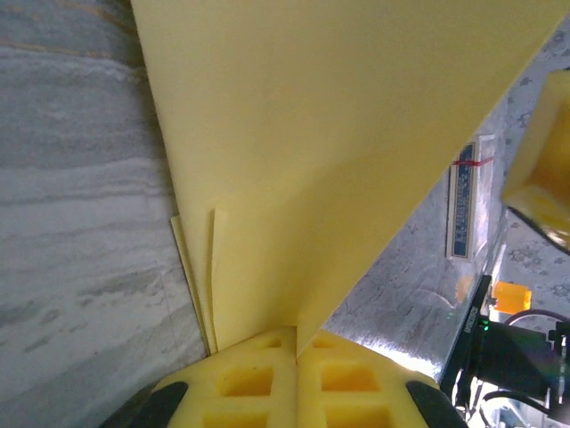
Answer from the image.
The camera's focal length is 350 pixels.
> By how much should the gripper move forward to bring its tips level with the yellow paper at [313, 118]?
0.008 m.
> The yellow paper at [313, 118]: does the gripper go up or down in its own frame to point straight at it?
Up.
